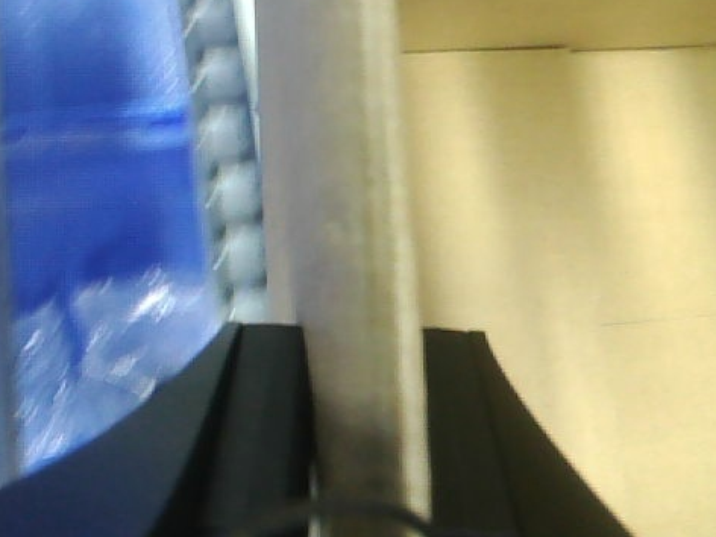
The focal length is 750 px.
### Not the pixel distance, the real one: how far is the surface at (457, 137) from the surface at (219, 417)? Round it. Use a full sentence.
Taking depth into account, the surface at (457, 137) and the surface at (219, 417) are 26 cm apart.

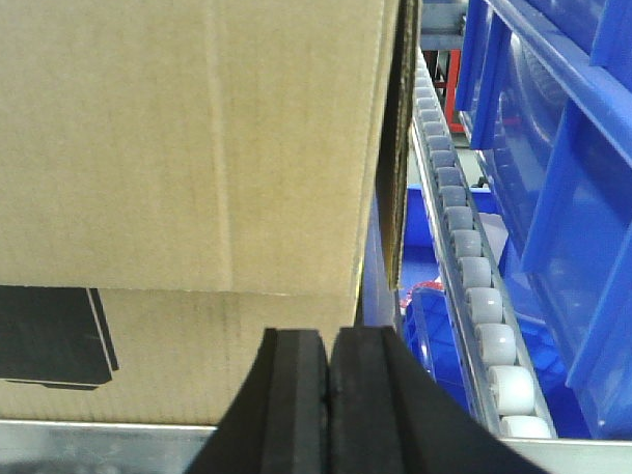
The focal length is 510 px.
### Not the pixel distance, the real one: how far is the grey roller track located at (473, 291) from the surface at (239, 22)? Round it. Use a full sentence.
Taking depth into account, the grey roller track located at (473, 291) and the surface at (239, 22) are 33 cm apart.

